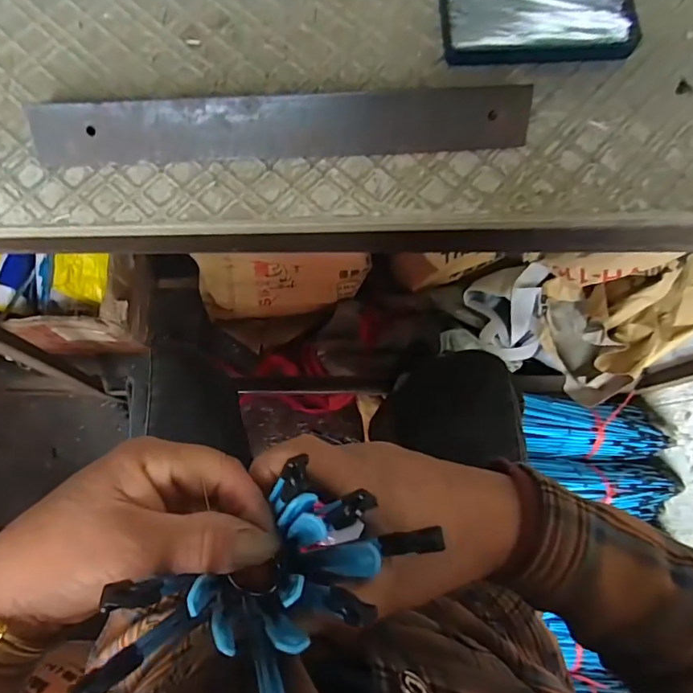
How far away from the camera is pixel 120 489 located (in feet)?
0.58

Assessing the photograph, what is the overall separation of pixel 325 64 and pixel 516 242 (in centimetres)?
18.3

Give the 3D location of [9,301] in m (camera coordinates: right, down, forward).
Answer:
(-0.637, -0.082, 0.834)

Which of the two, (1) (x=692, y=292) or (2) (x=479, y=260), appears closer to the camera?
(1) (x=692, y=292)

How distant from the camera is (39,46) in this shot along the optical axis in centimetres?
33.0

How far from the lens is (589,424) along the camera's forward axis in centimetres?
89.2

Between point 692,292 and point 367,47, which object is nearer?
point 367,47

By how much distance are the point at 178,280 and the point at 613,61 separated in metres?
0.89

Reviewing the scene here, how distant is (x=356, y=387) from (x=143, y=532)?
83.6cm

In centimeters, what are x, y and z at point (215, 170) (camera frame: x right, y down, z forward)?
(-8.9, -11.5, 31.8)

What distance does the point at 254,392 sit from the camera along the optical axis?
1.03m

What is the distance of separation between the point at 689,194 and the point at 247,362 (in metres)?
0.85

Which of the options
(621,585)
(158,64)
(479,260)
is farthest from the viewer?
(479,260)

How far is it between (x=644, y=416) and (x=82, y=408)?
45.03 inches

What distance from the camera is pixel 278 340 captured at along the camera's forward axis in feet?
3.43

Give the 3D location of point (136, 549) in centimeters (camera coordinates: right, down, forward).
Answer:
(-8.1, 7.8, 16.6)

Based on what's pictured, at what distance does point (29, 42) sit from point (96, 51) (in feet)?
0.16

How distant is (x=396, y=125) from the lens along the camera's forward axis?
1.084 feet

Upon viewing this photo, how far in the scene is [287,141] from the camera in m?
0.32

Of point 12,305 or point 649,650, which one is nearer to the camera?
point 649,650

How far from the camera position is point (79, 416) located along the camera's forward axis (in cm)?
97.1

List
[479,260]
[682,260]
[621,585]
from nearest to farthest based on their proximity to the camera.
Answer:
[621,585] < [682,260] < [479,260]

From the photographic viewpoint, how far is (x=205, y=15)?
1.157 feet
